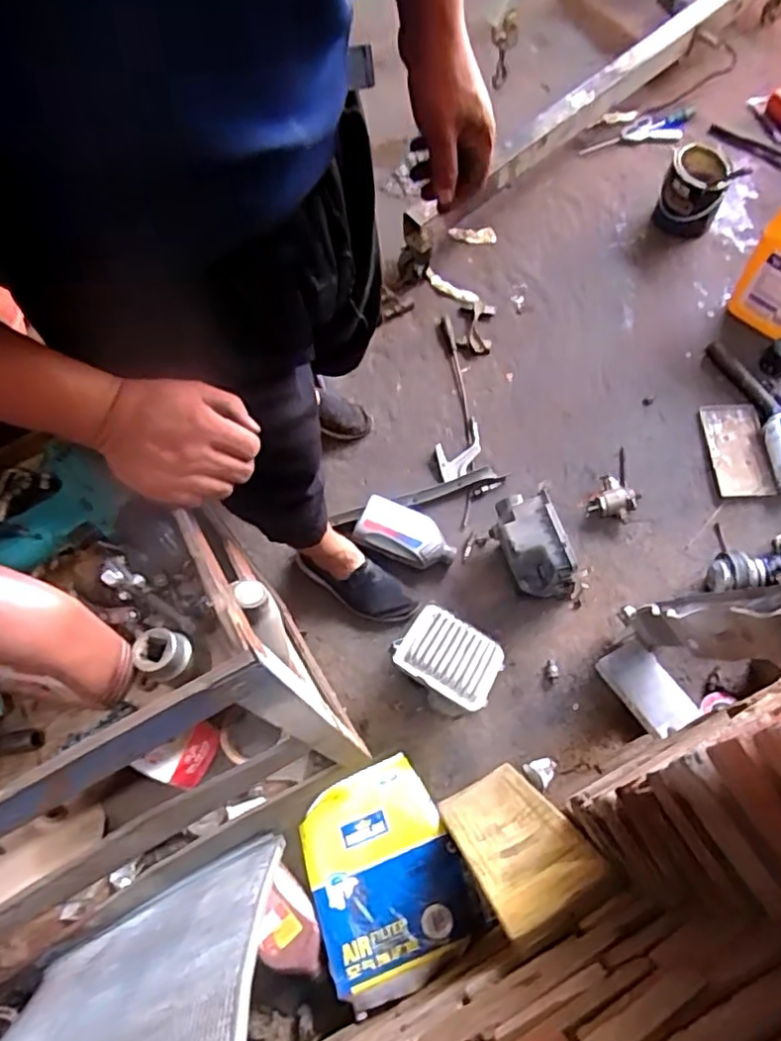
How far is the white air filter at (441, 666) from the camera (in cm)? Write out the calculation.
Endpoints: (395, 641), (487, 703)
Physical size ≈ 21.5 cm
Apparent size = sqrt((487 - 395)^2 + (703 - 641)^2) = 111 px
Focal length ≈ 640 px
Depth = focal length * physical size / apparent size = 640 * 21.5 / 111 = 124.0 cm
